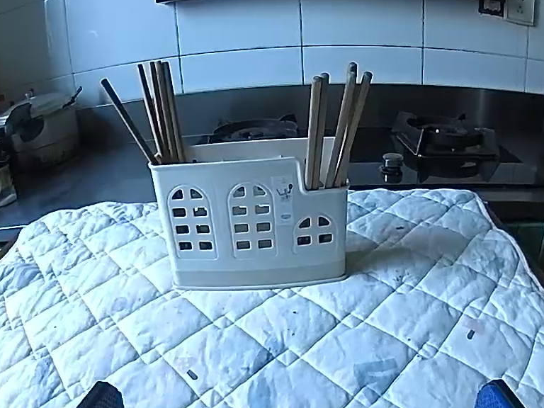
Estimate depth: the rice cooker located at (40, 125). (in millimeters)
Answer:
900 millimeters from the camera.
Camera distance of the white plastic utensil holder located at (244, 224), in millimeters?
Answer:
It's roughly 430 millimeters from the lens.
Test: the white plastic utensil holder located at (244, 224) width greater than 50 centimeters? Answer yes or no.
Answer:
No
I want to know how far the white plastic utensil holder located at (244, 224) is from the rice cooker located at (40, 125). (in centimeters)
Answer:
About 80.2 centimeters, straight-line.
